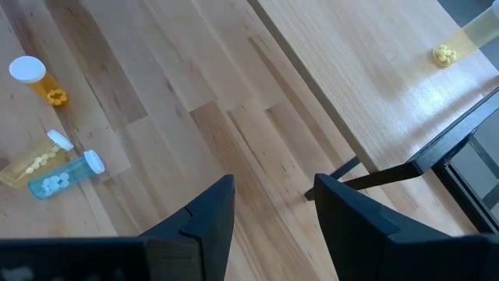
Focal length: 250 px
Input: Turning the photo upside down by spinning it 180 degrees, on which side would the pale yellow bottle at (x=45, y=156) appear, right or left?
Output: right
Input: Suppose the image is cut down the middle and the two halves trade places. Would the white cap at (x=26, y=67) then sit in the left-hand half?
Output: no
